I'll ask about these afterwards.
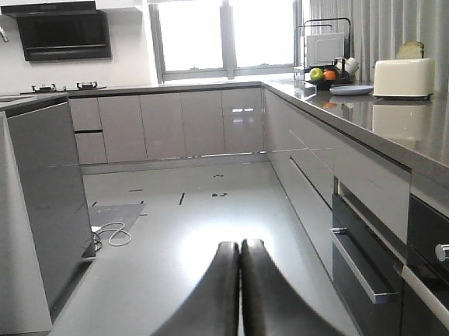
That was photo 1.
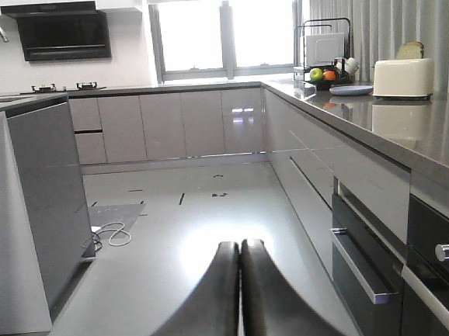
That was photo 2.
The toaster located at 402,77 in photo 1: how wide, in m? 0.14
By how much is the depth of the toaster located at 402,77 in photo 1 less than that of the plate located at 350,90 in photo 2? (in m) 0.34
